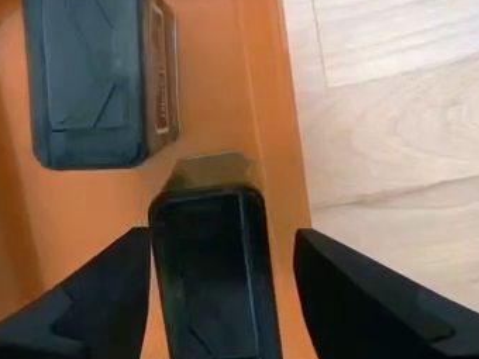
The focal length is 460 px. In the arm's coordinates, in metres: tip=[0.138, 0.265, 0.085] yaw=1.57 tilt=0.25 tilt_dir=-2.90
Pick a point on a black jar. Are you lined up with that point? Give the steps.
Black jar: pixel (210, 287)
Going straight down, the gripper lands at: (221, 250)
Error right in the picture ≈ -0.003 m
Error up in the picture ≈ -0.010 m
Picture right, in the arm's axes = (cos(yaw), sin(yaw)) = (cos(1.57), sin(1.57)) = (0.001, 1.000)
Picture up, in the arm's axes = (-sin(yaw), cos(yaw)) = (-1.000, 0.001)
Move = error right * picture right + error up * picture up = -0.003 * (0.001, 1.000) + (-0.010) * (-1.000, 0.001) = (0.010, -0.003) m
New position = tip + move = (0.138, 0.265) + (0.010, -0.003) = (0.148, 0.262) m
Length of the move = sqrt(0.010^2 + (-0.003)^2) = 0.010 m
Lined up (within 0.02 m)? 0.010 < 0.02, so yes
